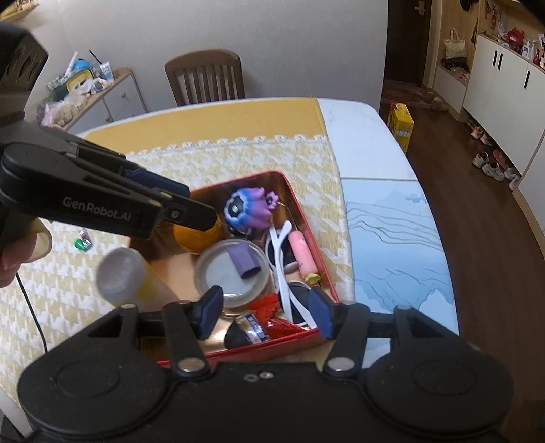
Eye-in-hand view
**I'm checking: the yellow checked cloth at 68,289 further than 12 cm from the camera?**
yes

**Please determine how far apart the red tin at 299,208 and the white strap at 281,258 are. Give it in centimetres. Just the number.**
5.3

**What's the distance to the white capped bottle at 122,276 from the camera position, in centimetres? Just the number.**
15.4

**Between the small packet at 253,329 and the yellow checked cloth at 68,289, how far is it, in centimetres? Just the number.**
29.5

**How much distance separates the camera from the red tin at 299,208, in centimetres? Just the number.**
24.4

**Please compute the straight-line distance between the white capped bottle at 122,276 and the pink tube at 303,252. Give it in centimetres. Just the number.**
16.8

**Can you measure the spot at 181,405 to the spot at 302,33, in centimetres? Just the number.**
126.2

**How far back from the lens is the small packet at 253,329, in centimetres? Just the number.**
20.2

